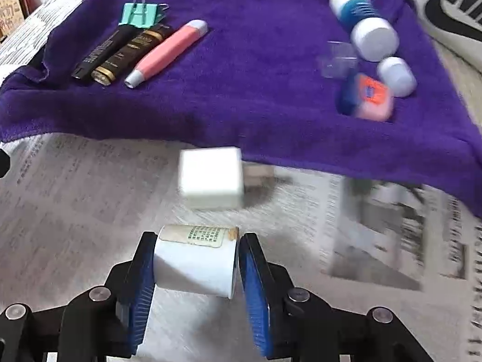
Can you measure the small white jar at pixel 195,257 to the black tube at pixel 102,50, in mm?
201 millimetres

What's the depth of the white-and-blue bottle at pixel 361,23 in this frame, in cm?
17.1 centimetres

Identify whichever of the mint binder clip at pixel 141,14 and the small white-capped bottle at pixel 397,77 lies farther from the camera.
The mint binder clip

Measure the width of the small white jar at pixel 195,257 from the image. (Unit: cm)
3.2 centimetres

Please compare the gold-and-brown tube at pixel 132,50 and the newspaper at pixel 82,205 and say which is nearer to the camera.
The newspaper

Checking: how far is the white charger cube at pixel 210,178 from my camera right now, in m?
0.133 metres

